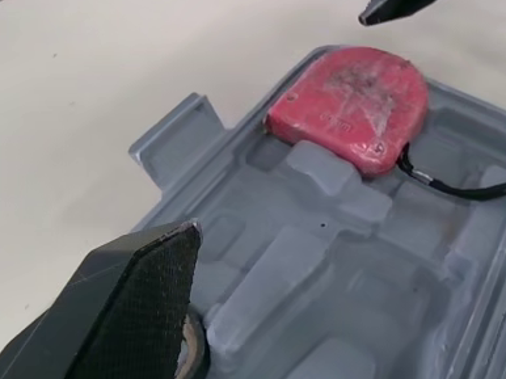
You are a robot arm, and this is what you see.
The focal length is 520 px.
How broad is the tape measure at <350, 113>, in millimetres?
60 millimetres
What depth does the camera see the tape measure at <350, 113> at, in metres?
0.224 metres
